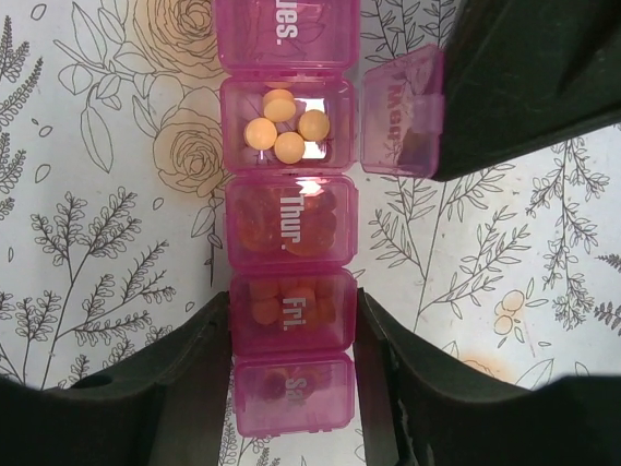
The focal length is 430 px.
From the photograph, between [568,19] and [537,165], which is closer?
[568,19]

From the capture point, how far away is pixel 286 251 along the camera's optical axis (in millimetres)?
127

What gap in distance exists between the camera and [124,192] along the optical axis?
0.139 metres

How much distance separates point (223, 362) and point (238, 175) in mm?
55

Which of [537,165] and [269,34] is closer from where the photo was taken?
[269,34]

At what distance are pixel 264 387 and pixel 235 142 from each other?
0.248ft

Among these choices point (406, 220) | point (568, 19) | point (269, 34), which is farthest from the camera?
point (406, 220)

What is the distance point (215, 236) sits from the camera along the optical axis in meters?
0.147

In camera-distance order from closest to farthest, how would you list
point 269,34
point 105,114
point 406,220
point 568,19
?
point 568,19 < point 269,34 < point 105,114 < point 406,220

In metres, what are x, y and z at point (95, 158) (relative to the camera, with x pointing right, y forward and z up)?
(-0.069, 0.136, 0.024)

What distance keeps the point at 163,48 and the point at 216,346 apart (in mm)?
93

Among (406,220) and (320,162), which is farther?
(406,220)

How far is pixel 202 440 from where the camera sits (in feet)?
0.319

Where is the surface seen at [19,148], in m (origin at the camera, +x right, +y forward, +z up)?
(-0.092, 0.132, 0.026)

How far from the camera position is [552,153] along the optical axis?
0.162 metres

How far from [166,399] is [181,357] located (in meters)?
0.019

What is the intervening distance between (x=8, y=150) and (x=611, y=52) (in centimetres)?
15.8

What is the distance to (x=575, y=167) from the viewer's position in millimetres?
165

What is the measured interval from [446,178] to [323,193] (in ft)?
0.119

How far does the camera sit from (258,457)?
16.4 centimetres

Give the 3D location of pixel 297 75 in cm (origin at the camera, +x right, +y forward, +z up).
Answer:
(-0.4, 12.1, 4.4)

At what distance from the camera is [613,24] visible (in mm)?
77

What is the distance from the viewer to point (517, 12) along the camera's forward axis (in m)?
0.078
